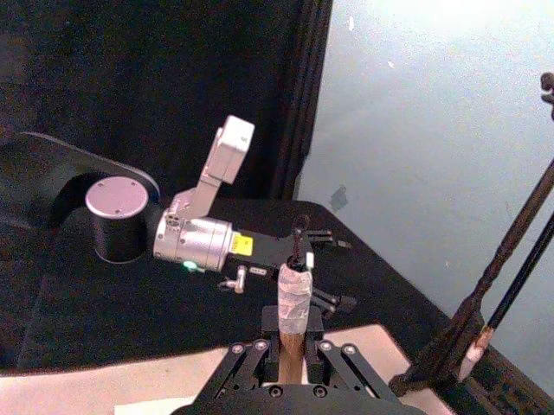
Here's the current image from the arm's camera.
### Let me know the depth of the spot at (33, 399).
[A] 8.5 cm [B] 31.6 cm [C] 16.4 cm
B

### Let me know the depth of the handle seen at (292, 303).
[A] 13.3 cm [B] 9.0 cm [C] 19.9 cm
A

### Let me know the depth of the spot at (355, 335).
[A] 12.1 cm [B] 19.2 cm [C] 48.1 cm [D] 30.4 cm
C

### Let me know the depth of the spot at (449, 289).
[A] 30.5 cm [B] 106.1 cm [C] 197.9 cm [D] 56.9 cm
D

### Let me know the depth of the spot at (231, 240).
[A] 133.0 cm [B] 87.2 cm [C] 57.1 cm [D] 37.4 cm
D

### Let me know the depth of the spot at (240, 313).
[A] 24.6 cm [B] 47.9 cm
B

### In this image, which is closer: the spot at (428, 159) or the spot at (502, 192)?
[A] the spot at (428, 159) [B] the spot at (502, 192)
B

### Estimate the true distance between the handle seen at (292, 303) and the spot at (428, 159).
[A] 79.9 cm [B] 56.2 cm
B

